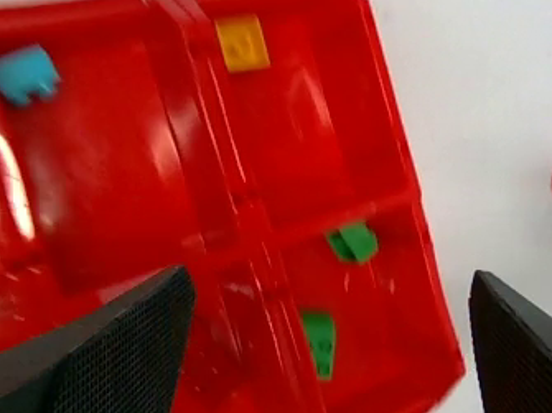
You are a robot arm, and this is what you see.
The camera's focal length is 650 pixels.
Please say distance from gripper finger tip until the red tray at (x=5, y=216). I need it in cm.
~24.0 cm
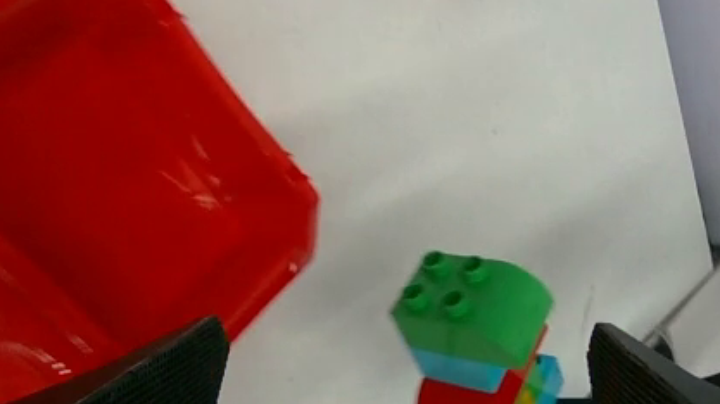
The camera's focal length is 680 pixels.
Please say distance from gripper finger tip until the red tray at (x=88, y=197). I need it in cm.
~23.6 cm
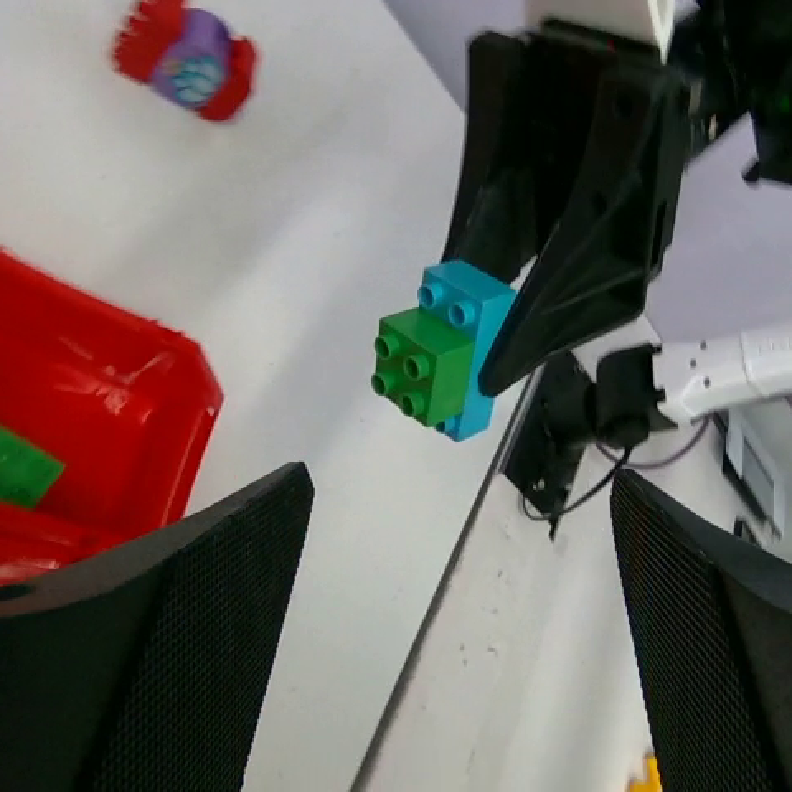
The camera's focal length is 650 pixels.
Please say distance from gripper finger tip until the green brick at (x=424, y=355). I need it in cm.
~7.9 cm
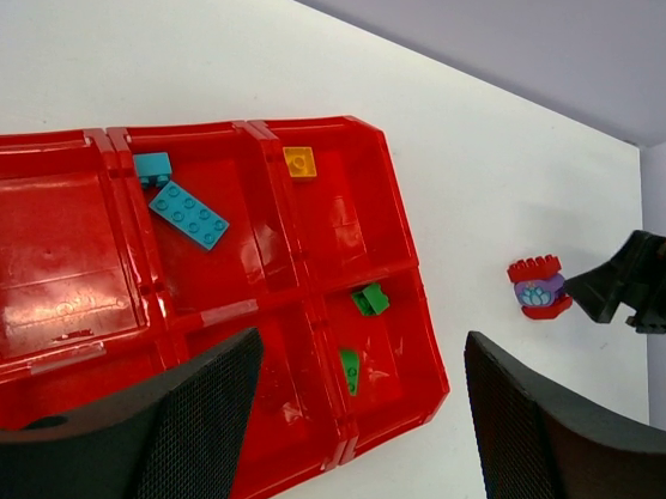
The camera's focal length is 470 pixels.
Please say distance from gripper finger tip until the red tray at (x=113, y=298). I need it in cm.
~33.4 cm
